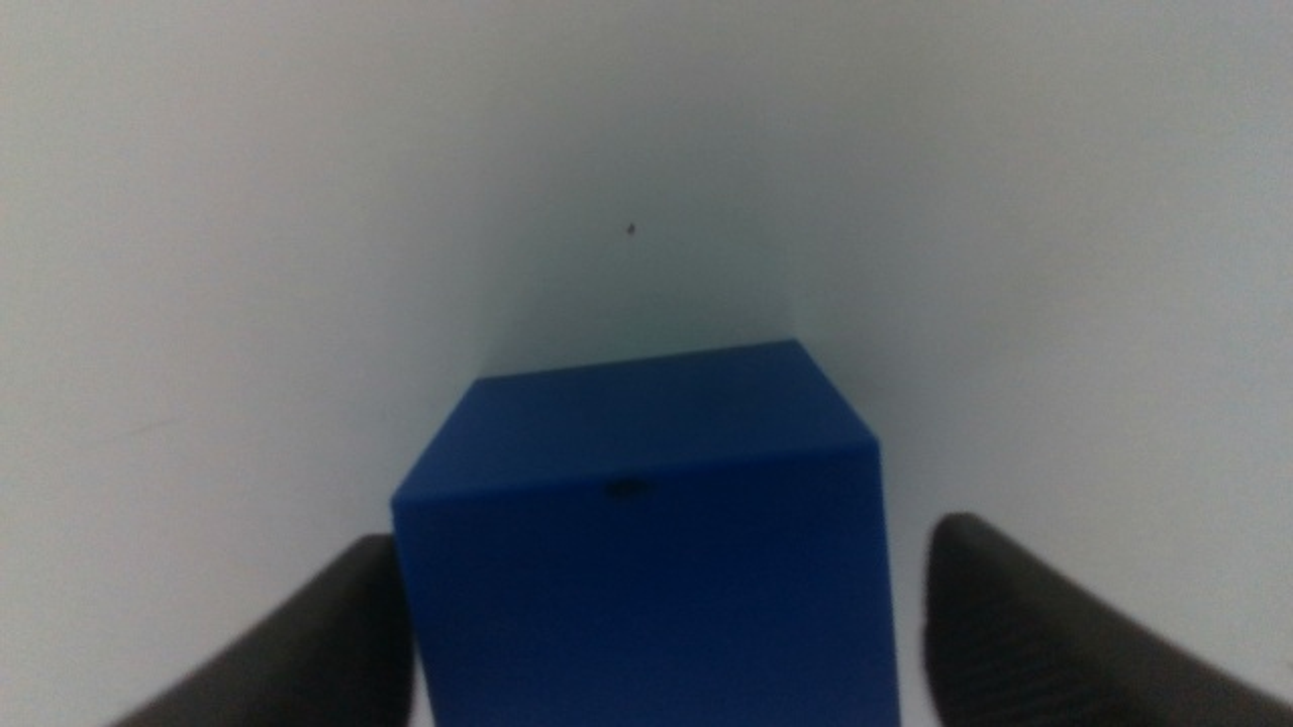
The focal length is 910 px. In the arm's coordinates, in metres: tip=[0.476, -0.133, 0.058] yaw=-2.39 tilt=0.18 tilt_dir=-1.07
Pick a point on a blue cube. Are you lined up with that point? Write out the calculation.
Blue cube: at (639, 503)
Going straight down, the gripper lands at: (676, 602)
Offset right in the picture ≈ -0.006 m
Offset up in the picture ≈ 0.019 m
Picture right, in the arm's axes = (cos(yaw), sin(yaw)) = (cos(-2.39), sin(-2.39)) = (-0.731, -0.683)
Picture up, in the arm's axes = (-sin(yaw), cos(yaw)) = (0.683, -0.731)
Move = offset right · picture right + offset up · picture up = -0.006 · (-0.731, -0.683) + 0.019 · (0.683, -0.731) = (0.017, -0.010) m
Goal = tip + move = (0.476, -0.133) + (0.017, -0.010) = (0.493, -0.143) m
Distance to move = √(0.017² + (-0.010)²) = 0.01972 m
Lined up (within 0.02 m)? 0.01972 < 0.02, so yes
